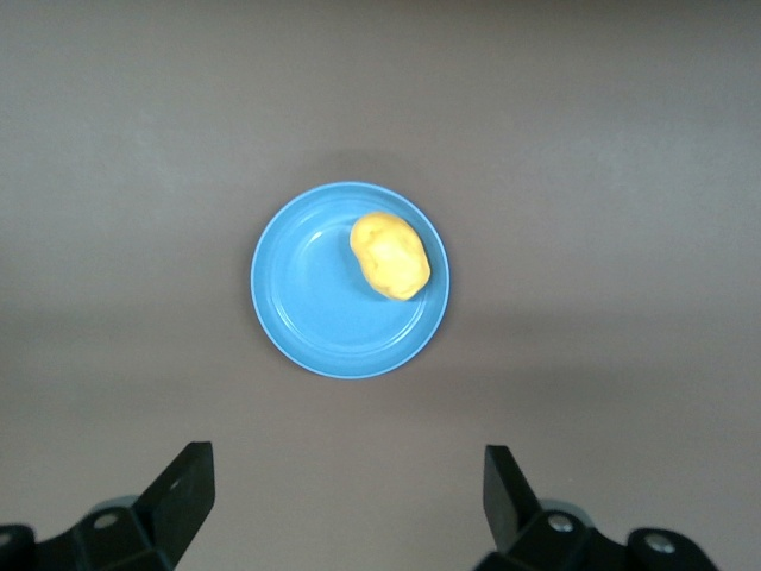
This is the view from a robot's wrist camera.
(1) Along the gripper's pointing direction, how far is the fingertip plane from the light-blue plate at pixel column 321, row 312 in centimetres?
Solution: Approximately 31.0 cm.
(2) Give the lateral move that would center the gripper on the light-blue plate. (in centimetres)
Solution: Left by 5.0 cm.
